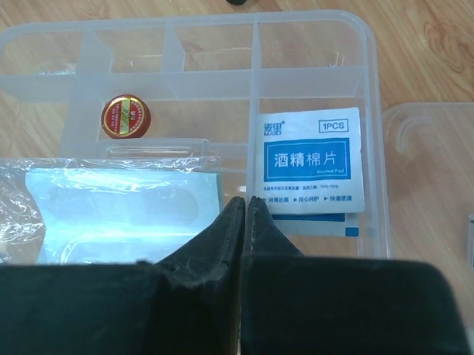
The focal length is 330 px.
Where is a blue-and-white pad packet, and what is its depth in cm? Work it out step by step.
Position in the image: (309, 159)
Opposite edges: (256, 165), (361, 160)
Size in pixels = √((361 - 256)² + (165 - 160)²) = 105 px
Real size ≈ 4.2 cm
Distance = focal length × real size / size in pixels = 330 × 4.2 / 105 = 13.2 cm
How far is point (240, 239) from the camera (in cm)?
10.2
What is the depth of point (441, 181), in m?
0.25
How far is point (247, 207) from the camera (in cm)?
13.3
